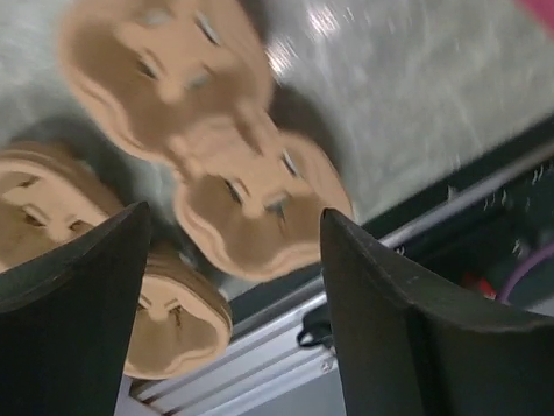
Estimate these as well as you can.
Do we move right or left to line up with the brown pulp cup carrier near [162, 51]? Answer: Confirmed: left.
What's the approach-axis offset to the brown pulp cup carrier near [162, 51] from the fingertips, in m? Answer: 0.149 metres along the approach axis.
